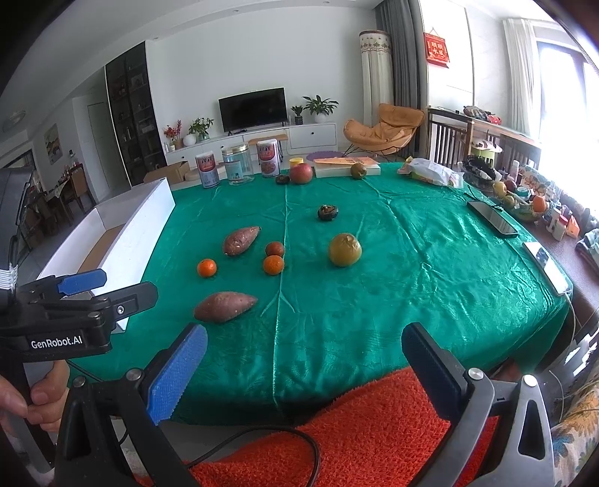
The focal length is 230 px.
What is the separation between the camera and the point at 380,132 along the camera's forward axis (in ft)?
6.76

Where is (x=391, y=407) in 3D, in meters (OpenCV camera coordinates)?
(0.073, 0.124, 0.151)

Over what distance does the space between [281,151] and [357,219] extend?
2633 mm

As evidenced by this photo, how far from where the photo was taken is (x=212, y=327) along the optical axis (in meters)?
0.29

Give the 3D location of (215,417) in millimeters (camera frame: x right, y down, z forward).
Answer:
(-115, 210, 233)

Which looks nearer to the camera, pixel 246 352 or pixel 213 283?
pixel 246 352

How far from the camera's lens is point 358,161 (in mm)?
704

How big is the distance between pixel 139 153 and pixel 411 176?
3.62 metres

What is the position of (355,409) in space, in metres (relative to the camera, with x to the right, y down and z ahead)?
(0.045, 0.131, 0.165)

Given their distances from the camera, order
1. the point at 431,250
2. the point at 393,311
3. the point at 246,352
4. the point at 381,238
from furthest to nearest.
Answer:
the point at 381,238 > the point at 431,250 > the point at 393,311 > the point at 246,352

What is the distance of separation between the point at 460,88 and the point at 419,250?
2899 mm

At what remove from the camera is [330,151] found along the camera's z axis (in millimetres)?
2752

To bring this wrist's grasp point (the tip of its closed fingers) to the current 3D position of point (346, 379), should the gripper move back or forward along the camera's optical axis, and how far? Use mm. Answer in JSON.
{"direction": "forward", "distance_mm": 91}

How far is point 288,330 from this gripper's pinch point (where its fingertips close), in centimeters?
15.8

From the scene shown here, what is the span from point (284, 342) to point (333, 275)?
0.13 meters

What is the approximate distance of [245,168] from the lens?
2.239 ft

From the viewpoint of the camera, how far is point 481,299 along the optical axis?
0.881 feet

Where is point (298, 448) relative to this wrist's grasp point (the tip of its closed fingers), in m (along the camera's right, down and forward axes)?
(-0.005, 0.115, 0.007)

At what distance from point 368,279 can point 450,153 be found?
222.3cm

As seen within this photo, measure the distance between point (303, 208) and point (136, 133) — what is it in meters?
3.48

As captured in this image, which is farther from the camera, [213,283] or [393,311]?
[213,283]

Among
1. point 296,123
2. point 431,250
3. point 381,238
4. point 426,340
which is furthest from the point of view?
point 296,123

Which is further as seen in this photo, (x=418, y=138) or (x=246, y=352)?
(x=418, y=138)

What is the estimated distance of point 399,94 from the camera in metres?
2.07

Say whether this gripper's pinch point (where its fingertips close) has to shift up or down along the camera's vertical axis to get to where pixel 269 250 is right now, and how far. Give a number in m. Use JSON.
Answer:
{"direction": "up", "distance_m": 0.049}

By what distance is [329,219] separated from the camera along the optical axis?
46.6 centimetres

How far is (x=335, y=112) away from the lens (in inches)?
102.56
